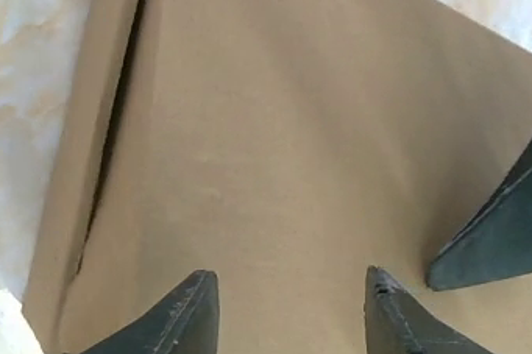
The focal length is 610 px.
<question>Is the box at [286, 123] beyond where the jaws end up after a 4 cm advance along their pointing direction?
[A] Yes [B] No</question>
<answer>A</answer>
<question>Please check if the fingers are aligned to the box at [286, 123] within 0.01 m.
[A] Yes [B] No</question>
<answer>B</answer>
